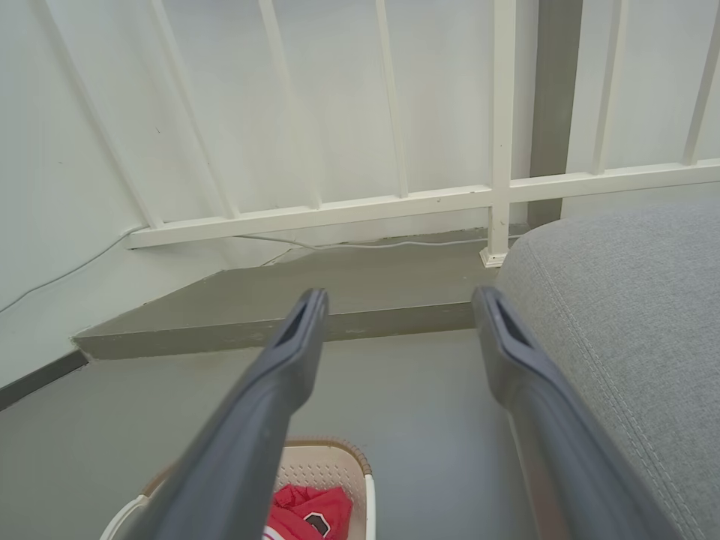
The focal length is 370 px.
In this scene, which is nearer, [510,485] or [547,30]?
[510,485]

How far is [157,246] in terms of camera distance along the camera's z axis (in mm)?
932

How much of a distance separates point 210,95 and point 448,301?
0.70m

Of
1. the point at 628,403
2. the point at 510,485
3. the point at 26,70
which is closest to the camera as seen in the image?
the point at 628,403

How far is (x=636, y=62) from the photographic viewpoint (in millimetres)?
661

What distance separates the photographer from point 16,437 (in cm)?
75.1

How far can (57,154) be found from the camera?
2.478 ft

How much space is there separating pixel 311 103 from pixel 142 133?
14.94 inches

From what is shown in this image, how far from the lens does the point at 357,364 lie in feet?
2.44

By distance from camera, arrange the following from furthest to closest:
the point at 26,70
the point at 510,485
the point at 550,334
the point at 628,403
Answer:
the point at 26,70, the point at 510,485, the point at 550,334, the point at 628,403

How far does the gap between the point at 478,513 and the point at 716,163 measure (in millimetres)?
817

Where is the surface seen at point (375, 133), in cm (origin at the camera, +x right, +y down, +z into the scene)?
(3.7, -31.4, 83.1)

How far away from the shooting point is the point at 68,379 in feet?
2.86

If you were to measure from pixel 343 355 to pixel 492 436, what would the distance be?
0.33 metres

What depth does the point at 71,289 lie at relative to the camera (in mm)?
848

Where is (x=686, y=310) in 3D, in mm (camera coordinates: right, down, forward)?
(252, 32, 259)

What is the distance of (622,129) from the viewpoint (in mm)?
728

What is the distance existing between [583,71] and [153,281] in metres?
1.15

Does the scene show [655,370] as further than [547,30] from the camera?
No

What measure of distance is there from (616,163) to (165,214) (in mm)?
1052

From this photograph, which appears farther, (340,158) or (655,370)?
(340,158)

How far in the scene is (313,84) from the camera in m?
0.79

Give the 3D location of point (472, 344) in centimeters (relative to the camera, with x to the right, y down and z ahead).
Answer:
(22.8, 15.0, 72.4)
